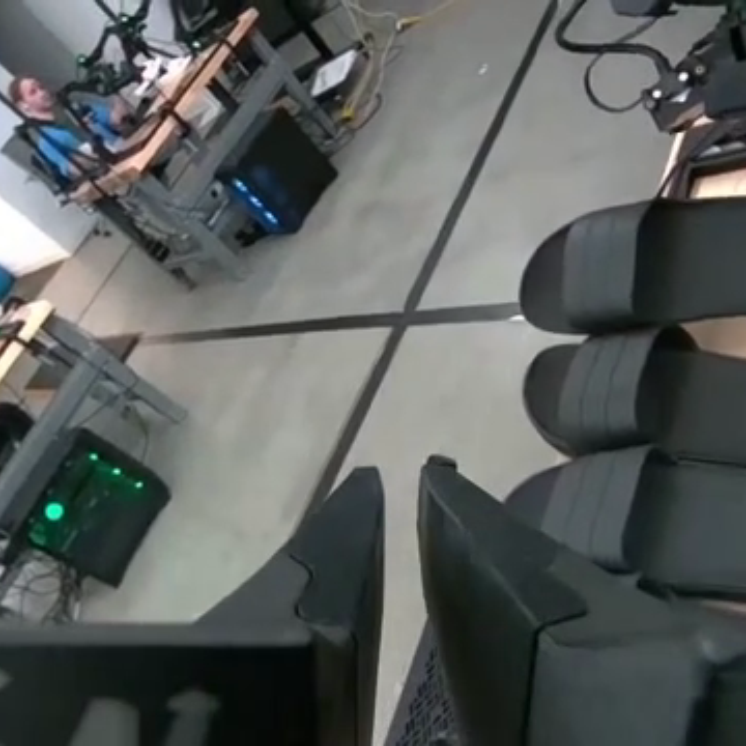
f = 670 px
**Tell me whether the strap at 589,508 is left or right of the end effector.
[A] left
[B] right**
B

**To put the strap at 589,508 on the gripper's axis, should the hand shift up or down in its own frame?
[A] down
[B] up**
A

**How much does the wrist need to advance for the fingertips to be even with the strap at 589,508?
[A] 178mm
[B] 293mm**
B

